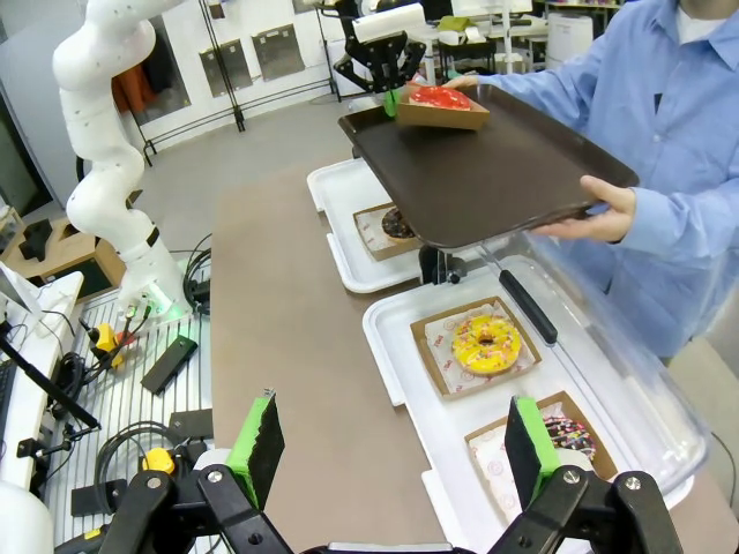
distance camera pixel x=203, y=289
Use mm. 971mm
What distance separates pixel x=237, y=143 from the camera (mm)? 3471mm
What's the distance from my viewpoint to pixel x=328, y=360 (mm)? 614mm
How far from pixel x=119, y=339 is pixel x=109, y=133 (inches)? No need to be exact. 19in
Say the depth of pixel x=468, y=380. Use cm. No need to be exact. 54cm
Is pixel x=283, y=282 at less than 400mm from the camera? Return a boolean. False
